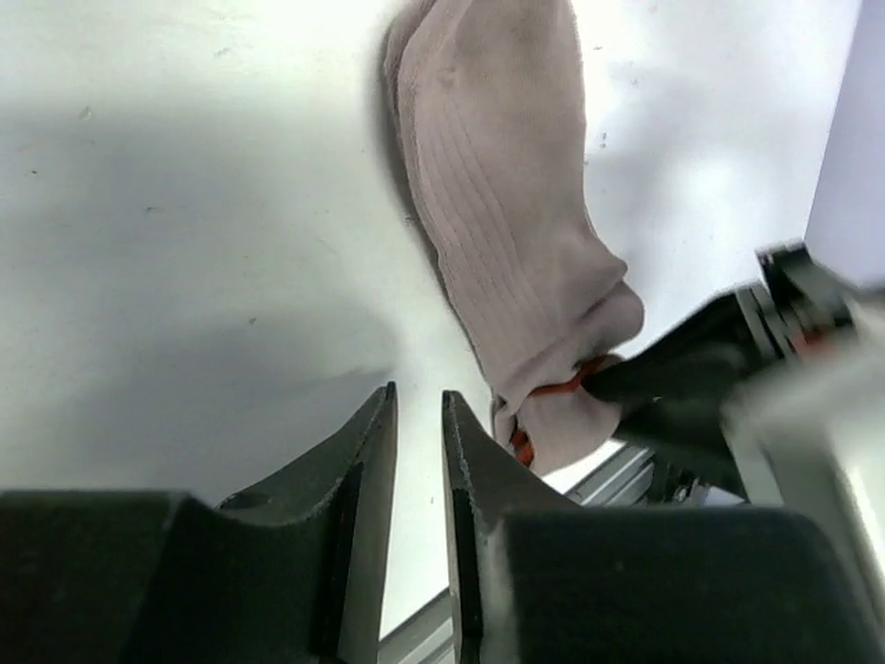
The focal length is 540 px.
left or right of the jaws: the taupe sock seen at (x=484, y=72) right
